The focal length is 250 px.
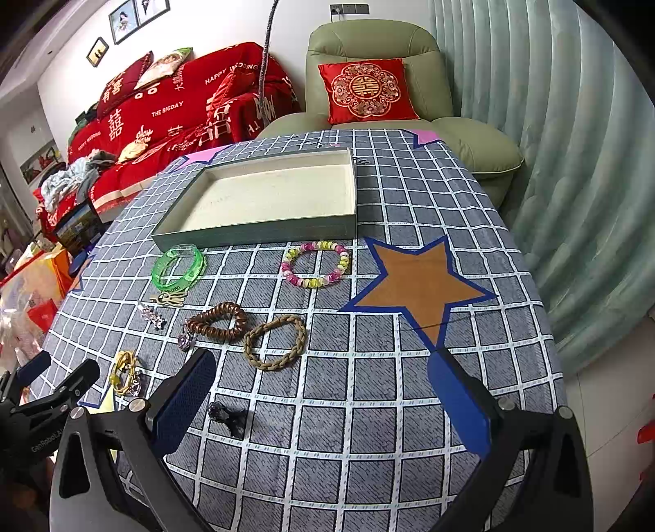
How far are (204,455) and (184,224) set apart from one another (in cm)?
33.8

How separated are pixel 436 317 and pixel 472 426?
0.546ft

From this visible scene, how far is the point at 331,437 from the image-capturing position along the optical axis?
0.537 ft

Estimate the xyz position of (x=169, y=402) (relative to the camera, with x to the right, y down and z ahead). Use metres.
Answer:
(-0.051, 0.042, 0.067)

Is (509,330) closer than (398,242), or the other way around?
(509,330)

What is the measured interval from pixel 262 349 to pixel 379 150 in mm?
443

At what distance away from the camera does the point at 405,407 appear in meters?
0.171

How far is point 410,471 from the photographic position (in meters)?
0.138

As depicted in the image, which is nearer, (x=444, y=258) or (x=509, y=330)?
(x=509, y=330)

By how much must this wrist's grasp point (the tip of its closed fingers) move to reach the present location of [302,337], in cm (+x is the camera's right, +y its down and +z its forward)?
(-1.7, 1.4, 8.9)

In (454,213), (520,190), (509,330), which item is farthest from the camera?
(520,190)

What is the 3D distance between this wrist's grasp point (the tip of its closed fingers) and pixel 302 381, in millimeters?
83

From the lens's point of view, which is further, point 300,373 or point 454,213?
point 454,213

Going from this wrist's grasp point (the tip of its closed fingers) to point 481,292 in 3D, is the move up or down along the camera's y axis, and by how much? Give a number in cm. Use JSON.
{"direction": "up", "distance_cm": 2.3}

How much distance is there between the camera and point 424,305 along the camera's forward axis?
22.7cm

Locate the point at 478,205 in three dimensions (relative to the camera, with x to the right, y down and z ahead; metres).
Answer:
(0.238, -0.113, 0.316)

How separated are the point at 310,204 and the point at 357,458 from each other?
312 mm

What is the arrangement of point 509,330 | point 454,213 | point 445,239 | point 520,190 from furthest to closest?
point 520,190 → point 454,213 → point 445,239 → point 509,330

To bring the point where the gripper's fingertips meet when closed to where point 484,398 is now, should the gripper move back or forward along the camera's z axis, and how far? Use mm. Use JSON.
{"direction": "back", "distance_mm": 65}

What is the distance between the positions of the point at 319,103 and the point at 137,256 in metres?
1.123

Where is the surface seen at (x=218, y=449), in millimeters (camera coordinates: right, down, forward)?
(-84, 140, 161)

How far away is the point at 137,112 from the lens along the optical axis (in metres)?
1.247

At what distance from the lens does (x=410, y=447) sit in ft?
0.493

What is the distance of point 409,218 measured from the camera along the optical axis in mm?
311

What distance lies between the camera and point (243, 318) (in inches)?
9.11

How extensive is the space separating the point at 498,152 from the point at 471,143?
0.335 ft

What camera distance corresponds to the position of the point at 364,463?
0.485ft
